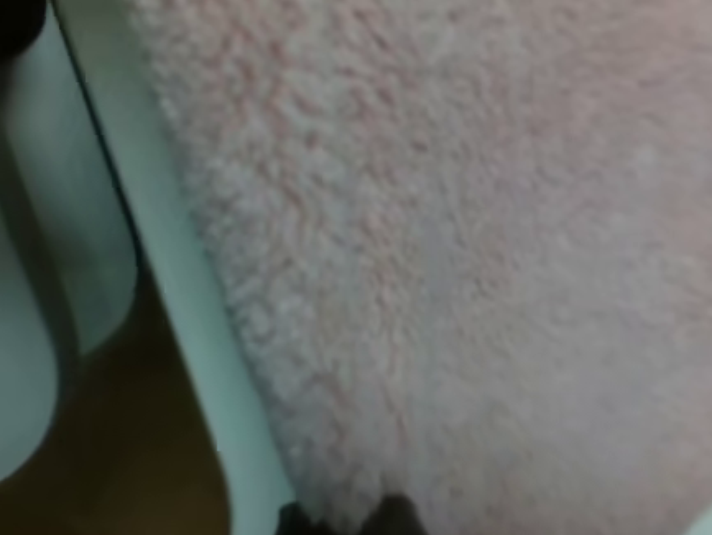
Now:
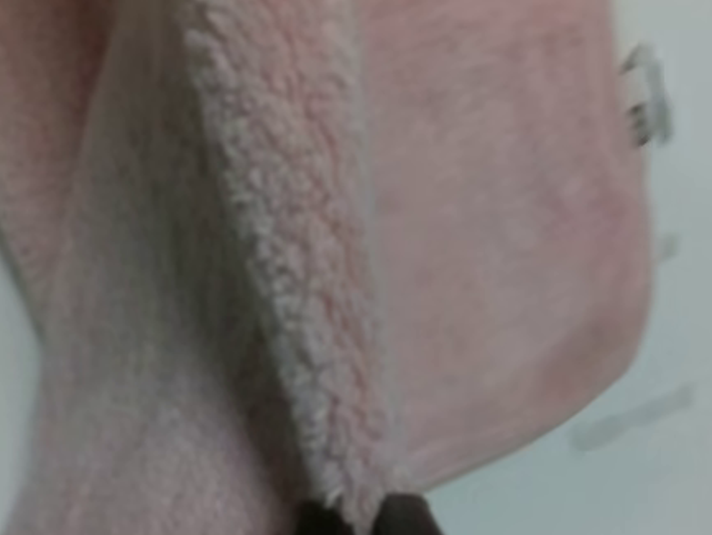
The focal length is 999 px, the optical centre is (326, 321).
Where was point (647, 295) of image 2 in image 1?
out of view
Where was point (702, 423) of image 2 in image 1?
out of view
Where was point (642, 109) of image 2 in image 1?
out of view
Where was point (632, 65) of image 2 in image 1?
out of view
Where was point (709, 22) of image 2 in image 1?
out of view
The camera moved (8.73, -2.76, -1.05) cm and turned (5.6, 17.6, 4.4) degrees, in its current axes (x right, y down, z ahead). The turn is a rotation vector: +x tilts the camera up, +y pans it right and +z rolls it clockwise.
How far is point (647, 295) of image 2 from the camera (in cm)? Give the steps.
Same point in image 1: out of view, so can't triangulate
Estimated depth ≈ 29.9 cm
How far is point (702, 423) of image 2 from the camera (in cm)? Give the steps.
Same point in image 1: out of view, so can't triangulate
Estimated depth ≈ 32.4 cm
